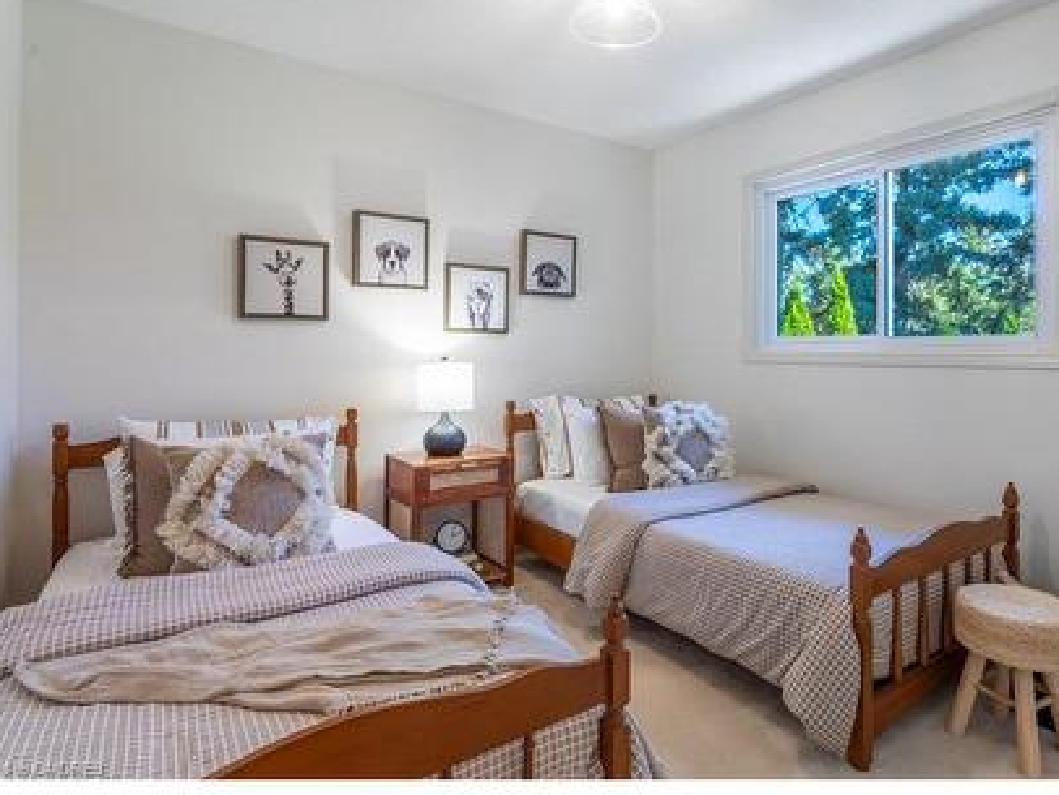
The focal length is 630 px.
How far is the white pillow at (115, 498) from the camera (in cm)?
202.1
